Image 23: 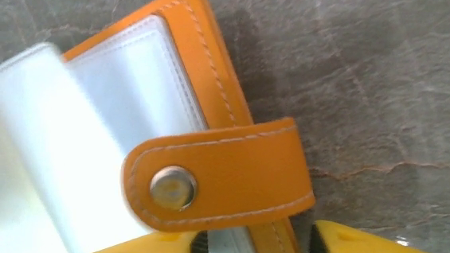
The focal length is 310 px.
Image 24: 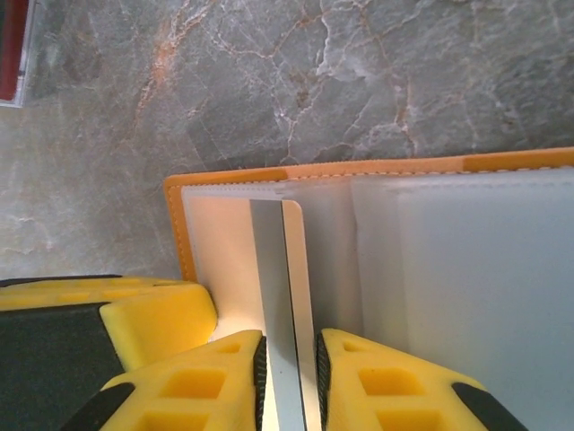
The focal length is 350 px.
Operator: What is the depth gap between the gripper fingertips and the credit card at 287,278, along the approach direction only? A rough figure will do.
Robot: About 6 mm along the axis.
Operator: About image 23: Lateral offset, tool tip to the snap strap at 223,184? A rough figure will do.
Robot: 8 mm left to line up with the snap strap at 223,184.
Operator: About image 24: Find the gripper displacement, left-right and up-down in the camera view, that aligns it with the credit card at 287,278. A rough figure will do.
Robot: Approximately 1 mm left and 17 mm up.
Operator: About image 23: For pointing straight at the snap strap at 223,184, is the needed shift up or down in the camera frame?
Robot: Up, in the image.
